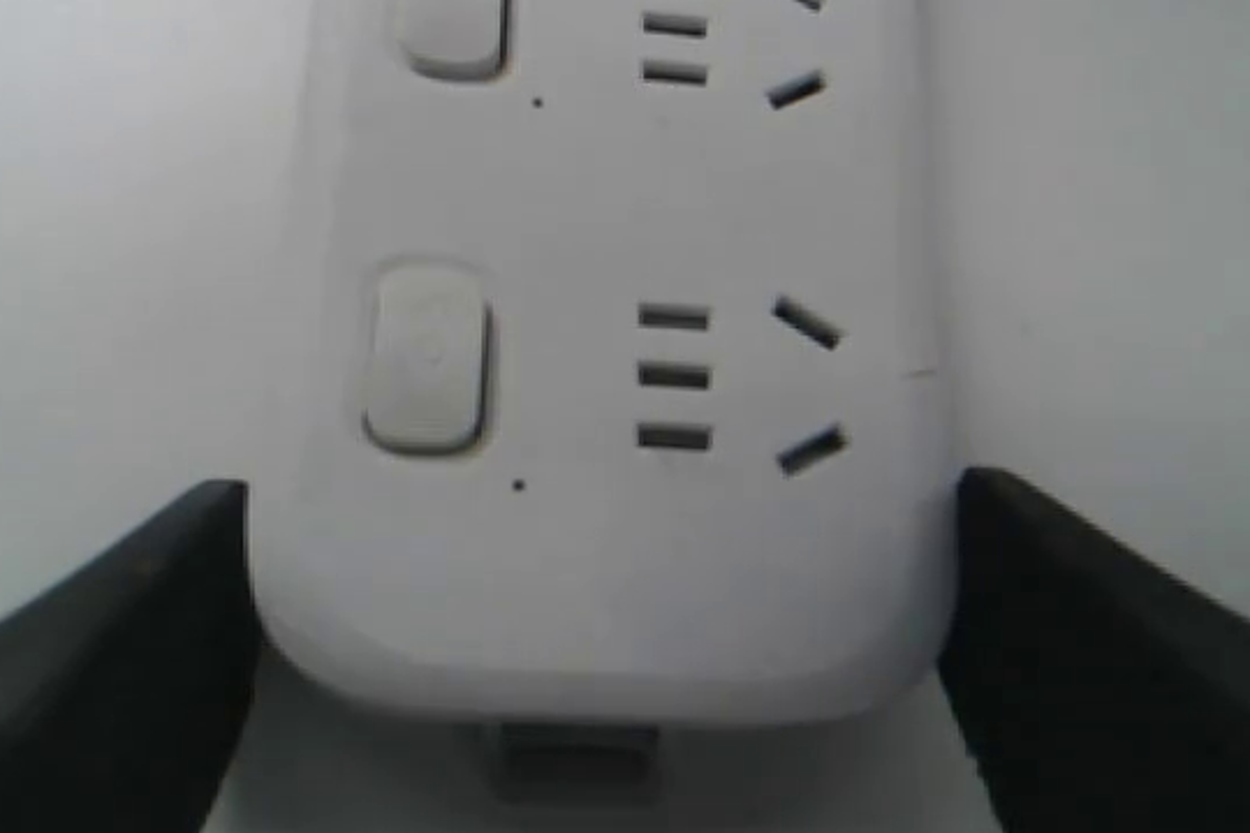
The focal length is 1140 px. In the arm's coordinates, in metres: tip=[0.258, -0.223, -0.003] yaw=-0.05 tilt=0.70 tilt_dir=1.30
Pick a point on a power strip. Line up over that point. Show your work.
Power strip: pixel (628, 207)
Going straight down, the gripper lands at: (607, 603)
Offset right in the image ≈ 0.000 m
Offset up in the image ≈ 0.041 m
Image right, in the arm's axes = (cos(yaw), sin(yaw)) = (cos(-0.05), sin(-0.05)) = (0.999, -0.050)
Image up, in the arm's axes = (-sin(yaw), cos(yaw)) = (0.050, 0.999)
Move = offset right × image right + offset up × image up = 0.000 × (0.999, -0.050) + 0.041 × (0.050, 0.999) = (0.002, 0.041) m
Target = tip + move = (0.258, -0.223) + (0.002, 0.041) = (0.260, -0.182) m
Distance to move = √(0.002² + 0.041²) = 0.041 m
Lined up before moving (within 0.02 m)? 0.041 ≥ 0.02, so no
